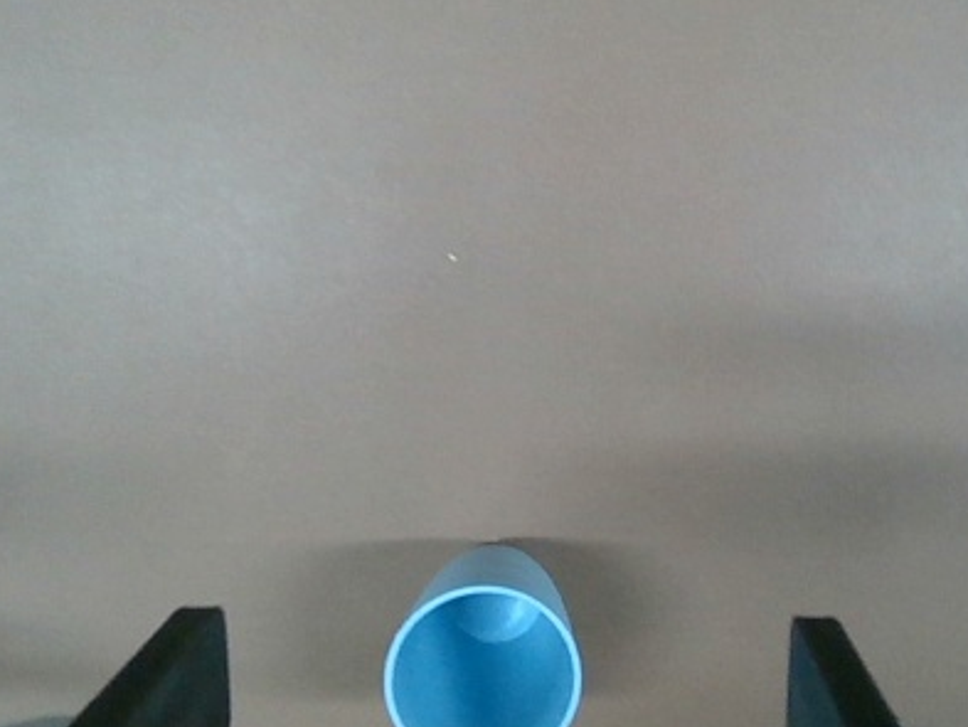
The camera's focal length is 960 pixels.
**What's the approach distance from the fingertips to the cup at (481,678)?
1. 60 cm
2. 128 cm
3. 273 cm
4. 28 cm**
4. 28 cm

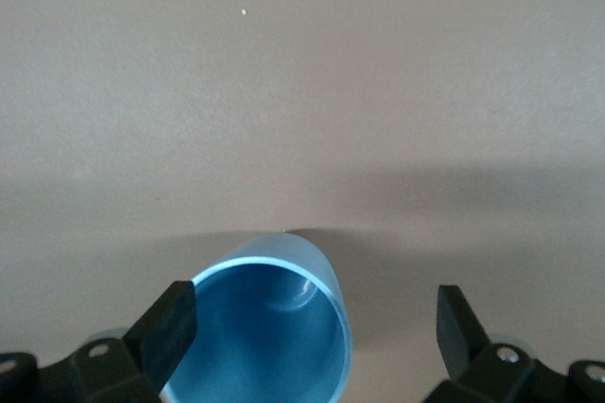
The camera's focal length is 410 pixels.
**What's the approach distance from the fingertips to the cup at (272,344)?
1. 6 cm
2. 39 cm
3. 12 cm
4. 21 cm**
1. 6 cm

